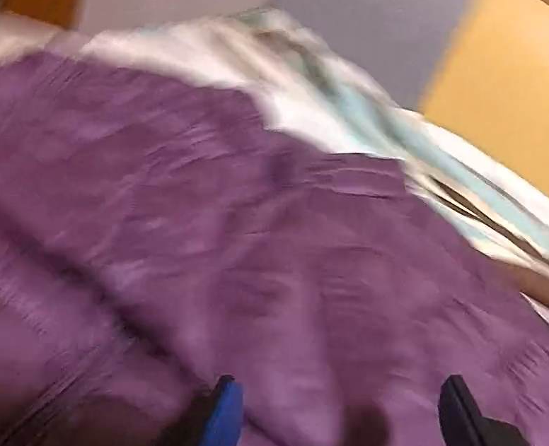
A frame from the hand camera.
The camera depth at the point at (528, 137) is 73.2 cm.
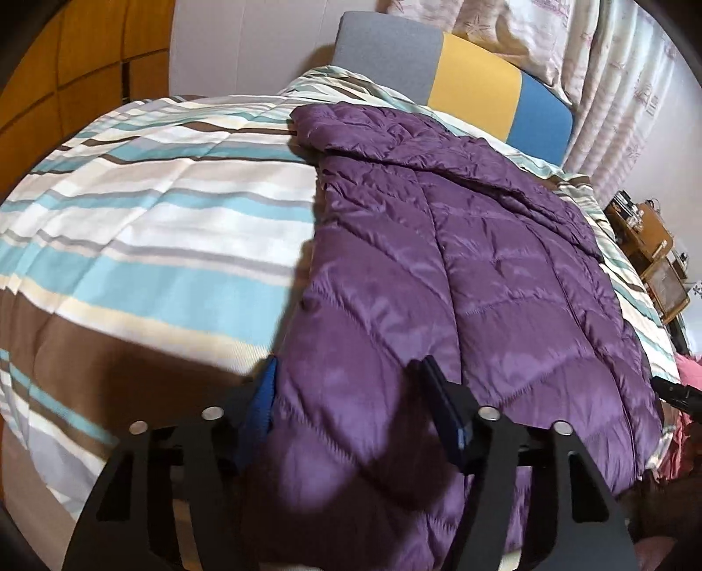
The camera depth at the point at (564, 157) is 90.7 cm.
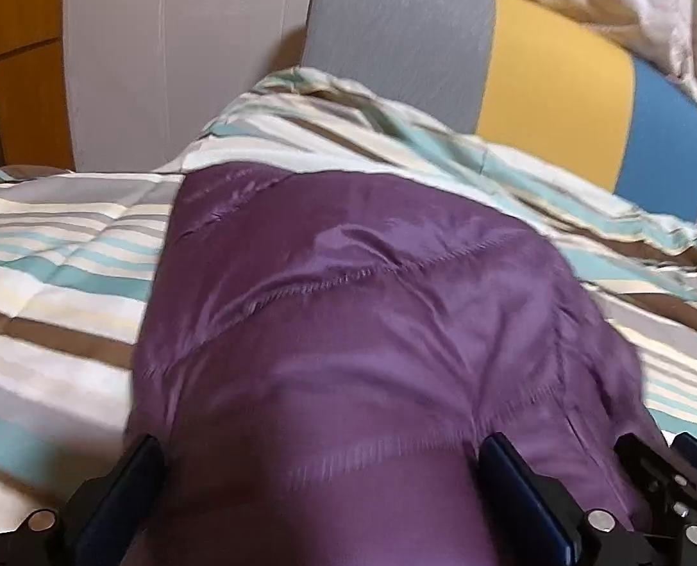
The camera depth at the point at (472, 556) is 7.4 cm.
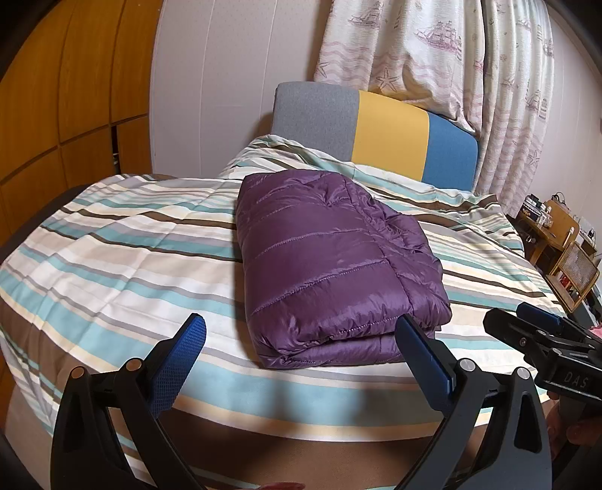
The camera depth at the point at (373, 284) is 20.4 cm.
